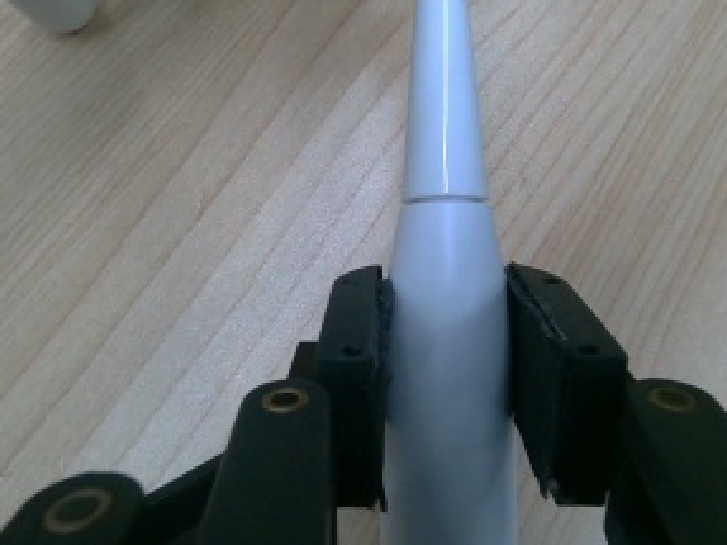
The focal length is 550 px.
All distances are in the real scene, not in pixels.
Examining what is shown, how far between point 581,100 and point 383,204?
5.6 centimetres

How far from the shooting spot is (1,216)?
0.132 m

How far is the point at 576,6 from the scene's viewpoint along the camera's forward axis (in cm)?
13.8

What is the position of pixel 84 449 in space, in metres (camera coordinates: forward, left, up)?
(0.125, 0.062, -0.040)

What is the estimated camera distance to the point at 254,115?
0.135m

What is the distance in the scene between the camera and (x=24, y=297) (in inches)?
5.10

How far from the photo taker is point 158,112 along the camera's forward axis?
0.135m

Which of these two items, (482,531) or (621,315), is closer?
(482,531)

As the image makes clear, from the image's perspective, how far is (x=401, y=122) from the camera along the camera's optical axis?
0.134 m

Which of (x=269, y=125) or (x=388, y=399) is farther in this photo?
(x=269, y=125)

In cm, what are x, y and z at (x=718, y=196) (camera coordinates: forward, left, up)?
(13.1, -8.7, 1.9)

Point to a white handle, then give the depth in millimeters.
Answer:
[442,307], 91 millimeters

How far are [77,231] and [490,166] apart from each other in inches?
3.90

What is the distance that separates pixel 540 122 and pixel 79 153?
0.112 m

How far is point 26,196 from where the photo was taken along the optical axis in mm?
133

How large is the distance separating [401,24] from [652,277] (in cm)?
8.7

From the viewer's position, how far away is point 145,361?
127mm
